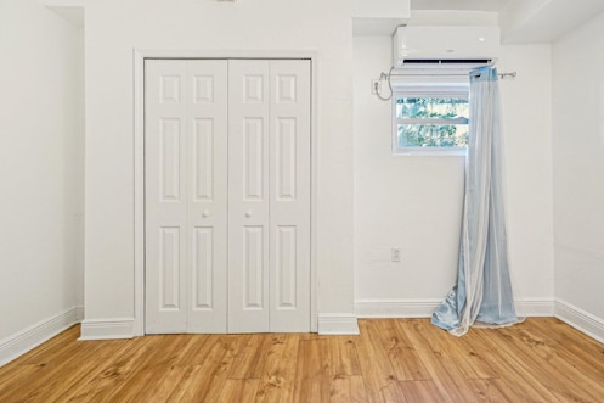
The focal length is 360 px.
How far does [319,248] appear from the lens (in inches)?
106

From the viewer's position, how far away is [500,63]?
290 cm

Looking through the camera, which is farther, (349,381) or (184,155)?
(184,155)

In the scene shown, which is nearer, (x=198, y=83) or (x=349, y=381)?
(x=349, y=381)

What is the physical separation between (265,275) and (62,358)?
1.36 meters

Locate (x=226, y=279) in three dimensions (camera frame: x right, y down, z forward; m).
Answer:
(-0.55, 0.58, 2.75)

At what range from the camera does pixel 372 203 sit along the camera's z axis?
9.79 feet

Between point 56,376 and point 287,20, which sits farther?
point 287,20

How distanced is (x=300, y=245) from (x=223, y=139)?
0.98m

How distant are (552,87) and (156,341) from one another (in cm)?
370

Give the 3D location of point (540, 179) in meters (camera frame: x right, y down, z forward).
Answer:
(2.03, -0.19, 2.89)

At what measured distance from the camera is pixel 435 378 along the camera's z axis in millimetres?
2022

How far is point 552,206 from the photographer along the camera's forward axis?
114 inches

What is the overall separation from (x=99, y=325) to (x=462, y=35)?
11.4 feet

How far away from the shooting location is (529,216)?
2.91 m

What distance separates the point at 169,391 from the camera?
6.63ft

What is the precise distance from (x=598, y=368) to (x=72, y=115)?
13.2ft

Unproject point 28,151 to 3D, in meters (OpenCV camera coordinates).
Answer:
(-1.82, -0.34, 2.57)

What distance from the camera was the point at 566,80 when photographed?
266cm

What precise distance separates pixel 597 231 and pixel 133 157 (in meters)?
3.38

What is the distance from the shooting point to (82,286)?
310 centimetres
